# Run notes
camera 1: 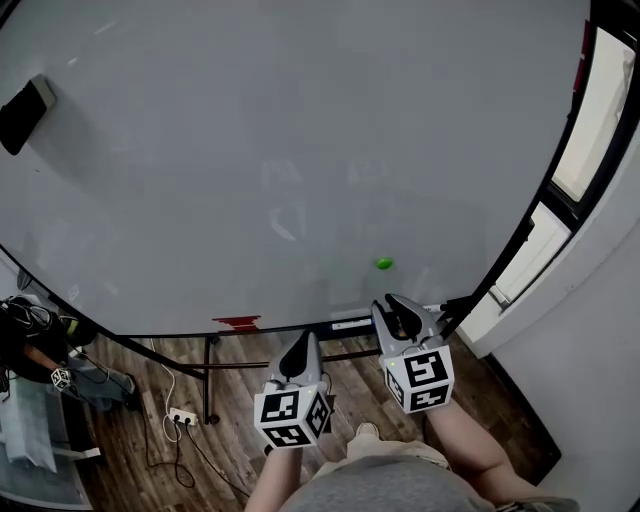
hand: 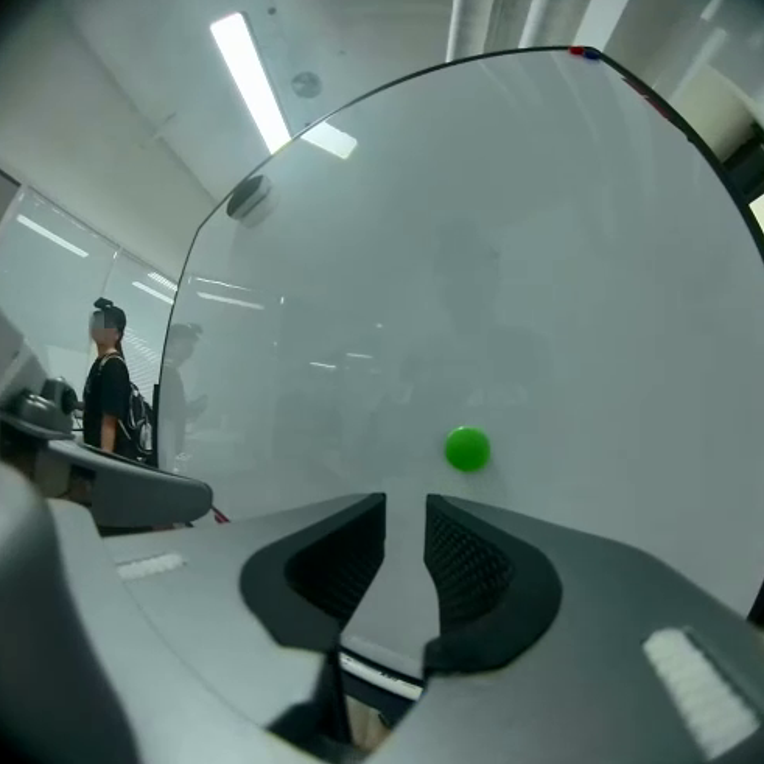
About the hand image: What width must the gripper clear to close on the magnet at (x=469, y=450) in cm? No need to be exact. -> Around 3 centimeters.
